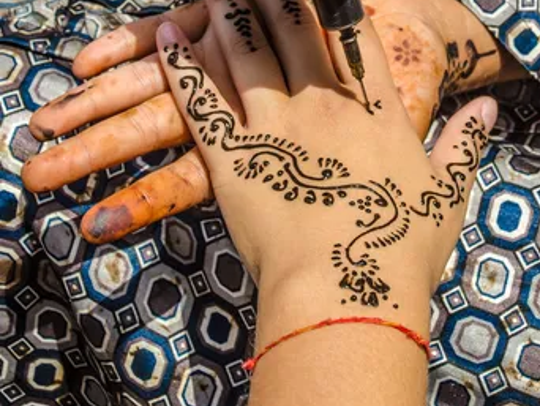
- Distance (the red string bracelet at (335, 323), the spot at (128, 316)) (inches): 4
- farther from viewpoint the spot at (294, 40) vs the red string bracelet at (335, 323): spot at (294, 40)
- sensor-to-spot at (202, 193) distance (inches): 21
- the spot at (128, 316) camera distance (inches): 21
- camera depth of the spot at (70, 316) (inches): 22
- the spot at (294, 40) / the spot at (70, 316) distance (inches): 5
